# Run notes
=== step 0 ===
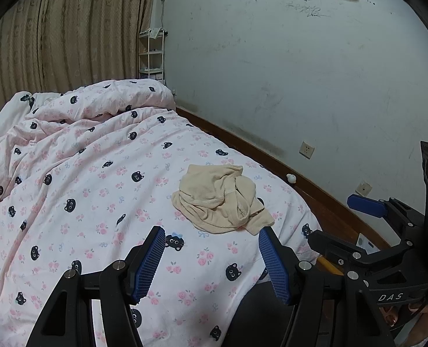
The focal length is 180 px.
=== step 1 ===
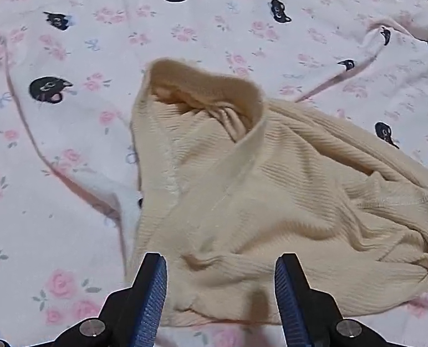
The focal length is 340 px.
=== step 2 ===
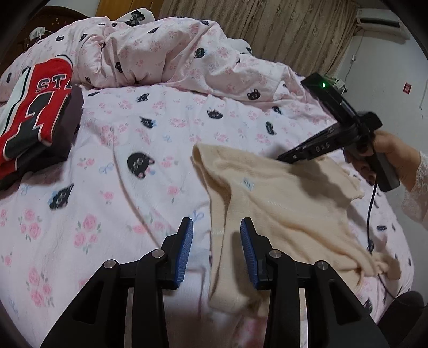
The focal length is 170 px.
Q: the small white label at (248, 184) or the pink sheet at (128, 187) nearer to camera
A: pink sheet
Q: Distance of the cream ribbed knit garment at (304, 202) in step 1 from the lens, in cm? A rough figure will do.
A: 18
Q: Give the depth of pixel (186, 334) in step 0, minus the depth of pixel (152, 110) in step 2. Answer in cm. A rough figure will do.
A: -8
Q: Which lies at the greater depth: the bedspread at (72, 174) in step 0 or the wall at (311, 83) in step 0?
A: wall
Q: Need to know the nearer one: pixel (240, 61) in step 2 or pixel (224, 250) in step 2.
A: pixel (224, 250) in step 2
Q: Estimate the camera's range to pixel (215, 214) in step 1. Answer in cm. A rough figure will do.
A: 16
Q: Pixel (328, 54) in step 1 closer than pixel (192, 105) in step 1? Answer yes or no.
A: no
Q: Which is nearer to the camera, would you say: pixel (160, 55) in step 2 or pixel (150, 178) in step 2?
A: pixel (150, 178) in step 2
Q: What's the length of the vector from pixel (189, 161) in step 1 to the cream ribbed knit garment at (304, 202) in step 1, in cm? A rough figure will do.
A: 7
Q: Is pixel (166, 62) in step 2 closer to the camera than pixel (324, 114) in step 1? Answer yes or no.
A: no
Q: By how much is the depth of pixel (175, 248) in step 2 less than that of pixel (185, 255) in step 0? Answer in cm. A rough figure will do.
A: 17
